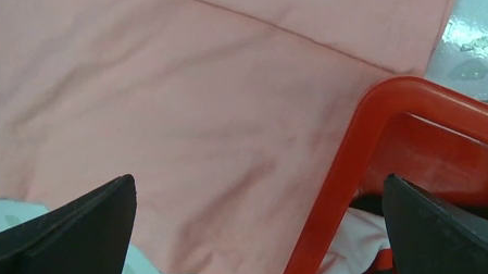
How far away is the paler pink cloth located at 184,29 from the hand's fingertips in mm?
145 millimetres
